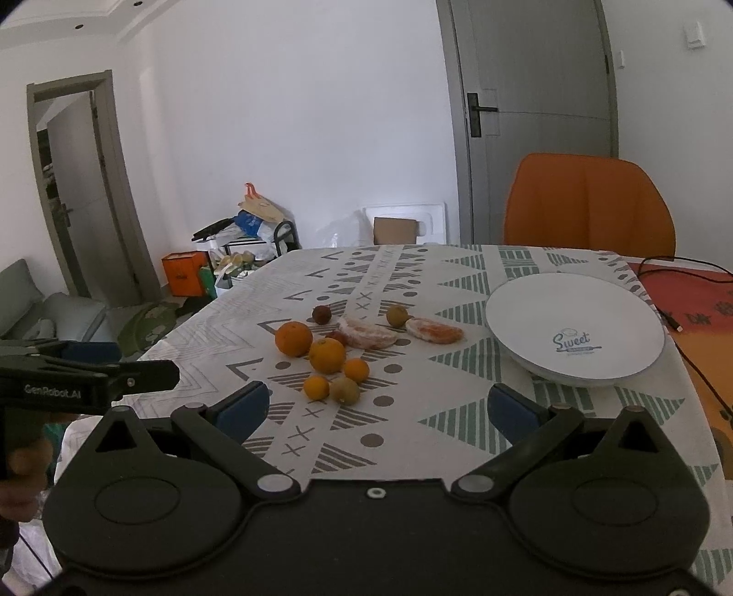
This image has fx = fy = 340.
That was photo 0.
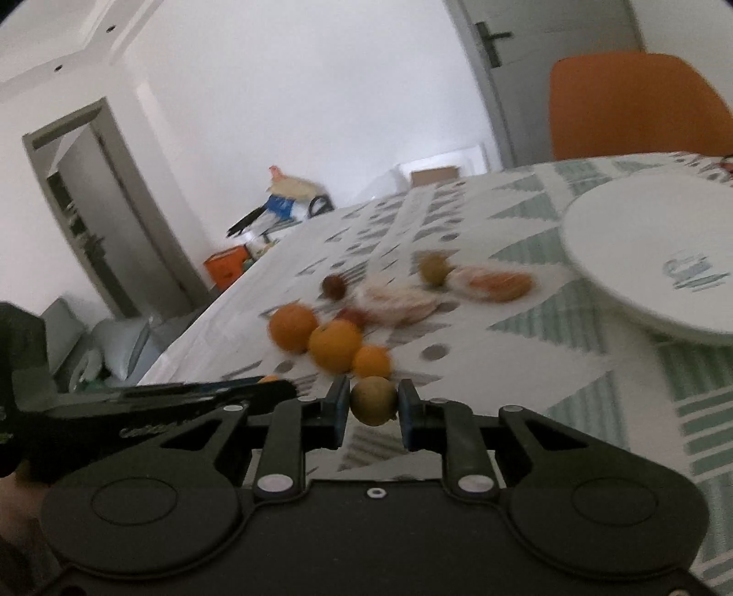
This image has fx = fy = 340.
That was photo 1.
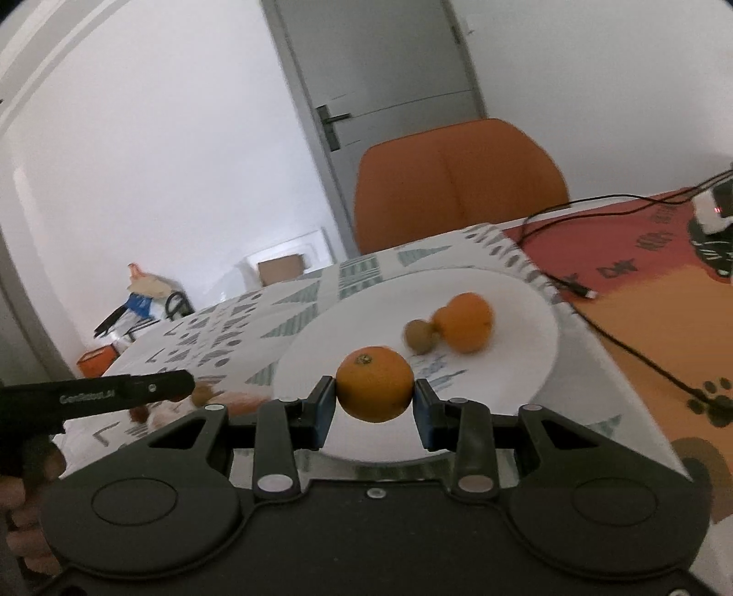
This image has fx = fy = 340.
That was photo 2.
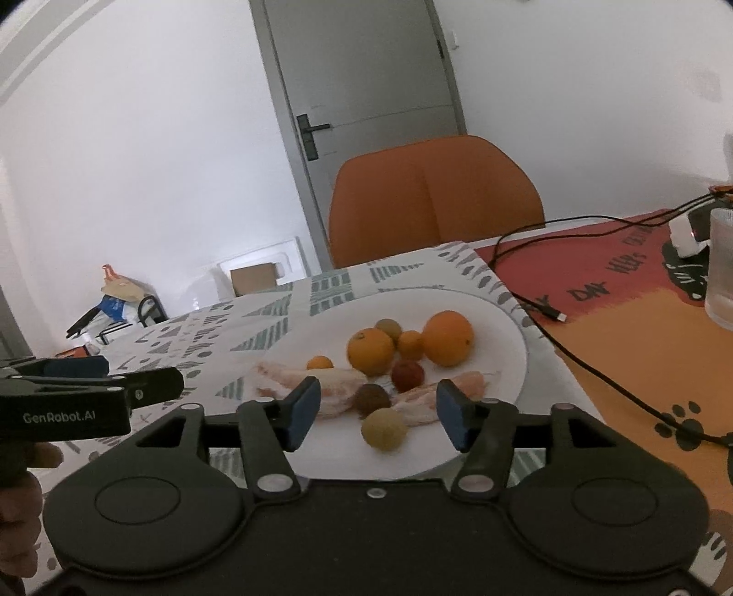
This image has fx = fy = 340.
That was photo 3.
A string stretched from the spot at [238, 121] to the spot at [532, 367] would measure 167 cm.
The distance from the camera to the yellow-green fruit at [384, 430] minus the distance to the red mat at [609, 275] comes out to -13 cm.
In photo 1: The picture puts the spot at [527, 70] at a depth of 115 cm.
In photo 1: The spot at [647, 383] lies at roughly 13 cm from the camera.
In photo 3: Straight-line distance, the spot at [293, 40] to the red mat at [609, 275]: 165 cm.
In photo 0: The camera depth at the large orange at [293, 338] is 37 cm.
